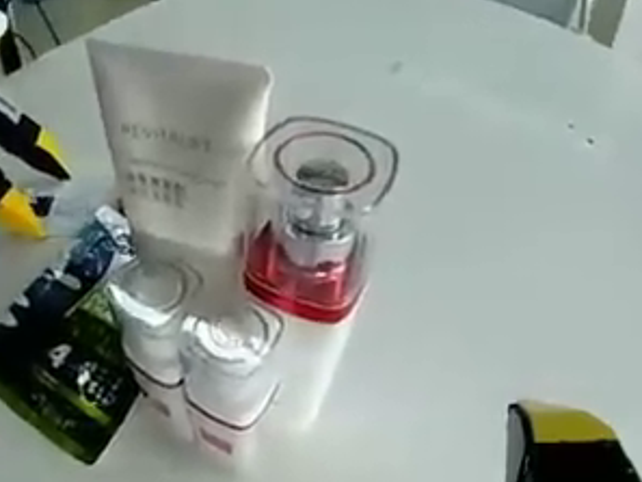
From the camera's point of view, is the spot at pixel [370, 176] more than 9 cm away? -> Yes
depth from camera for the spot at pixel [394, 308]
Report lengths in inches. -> 11.5
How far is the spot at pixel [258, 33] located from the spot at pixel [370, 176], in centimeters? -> 54.3
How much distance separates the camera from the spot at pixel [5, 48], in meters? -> 0.584
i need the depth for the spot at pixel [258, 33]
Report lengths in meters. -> 0.580
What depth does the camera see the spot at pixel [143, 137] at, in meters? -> 0.127
